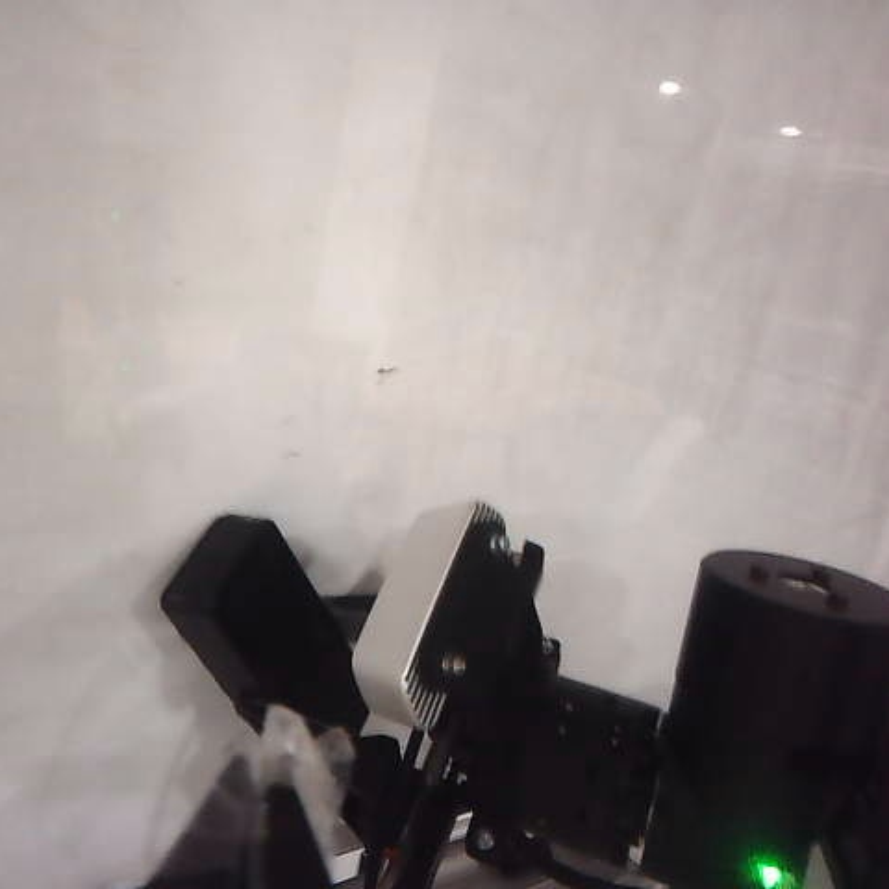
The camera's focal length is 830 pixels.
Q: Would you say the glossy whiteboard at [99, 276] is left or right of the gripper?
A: left
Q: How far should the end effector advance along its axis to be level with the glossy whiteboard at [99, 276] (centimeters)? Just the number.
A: 11.8
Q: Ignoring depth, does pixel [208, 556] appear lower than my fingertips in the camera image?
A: no
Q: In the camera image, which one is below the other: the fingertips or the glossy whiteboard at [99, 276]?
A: the fingertips
